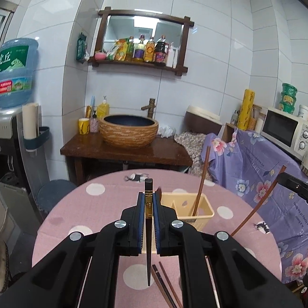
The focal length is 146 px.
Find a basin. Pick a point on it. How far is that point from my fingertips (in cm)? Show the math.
Where the fingertips would meet: at (148, 196), depth ≈ 13.1 cm
Basin: at (128, 129), depth ≈ 75.5 cm
Ahead = object depth - fingertip depth = 75.5 - 13.1 = 62.4 cm
Right of the fingertips ≈ -10.5 cm
Down from the fingertips ≈ -19.1 cm
Distance = √(ahead² + right² + down²) = √(62.4² + (-10.5)² + (-19.1)²) = 66.1 cm
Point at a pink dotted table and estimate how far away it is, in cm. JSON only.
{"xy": [92, 208], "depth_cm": 41.6}
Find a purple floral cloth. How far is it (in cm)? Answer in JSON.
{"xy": [255, 166], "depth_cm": 80.9}
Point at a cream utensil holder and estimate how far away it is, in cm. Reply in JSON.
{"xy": [200, 208], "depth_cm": 30.4}
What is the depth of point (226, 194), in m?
0.56
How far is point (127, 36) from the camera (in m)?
0.83
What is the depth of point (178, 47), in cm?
89.4
